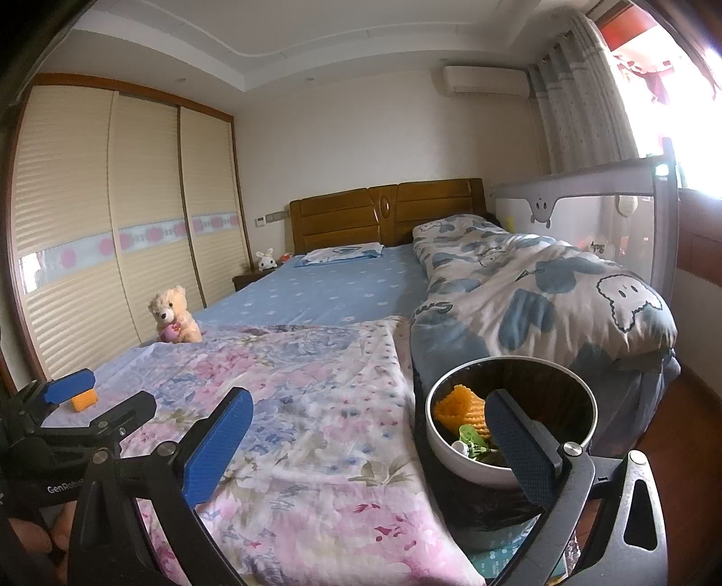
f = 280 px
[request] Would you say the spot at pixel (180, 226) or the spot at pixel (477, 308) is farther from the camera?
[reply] spot at pixel (180, 226)
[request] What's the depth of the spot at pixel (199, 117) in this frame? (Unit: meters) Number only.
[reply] 1.75
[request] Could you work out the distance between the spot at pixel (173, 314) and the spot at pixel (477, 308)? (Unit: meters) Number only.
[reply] 0.81
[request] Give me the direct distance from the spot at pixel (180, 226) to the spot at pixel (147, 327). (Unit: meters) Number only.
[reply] 0.86
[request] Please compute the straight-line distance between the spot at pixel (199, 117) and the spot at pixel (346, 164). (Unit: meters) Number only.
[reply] 1.54
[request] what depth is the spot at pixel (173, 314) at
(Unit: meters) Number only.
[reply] 0.68
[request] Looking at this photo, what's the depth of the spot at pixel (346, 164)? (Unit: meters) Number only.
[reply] 2.31
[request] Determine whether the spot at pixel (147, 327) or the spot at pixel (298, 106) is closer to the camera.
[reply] spot at pixel (147, 327)
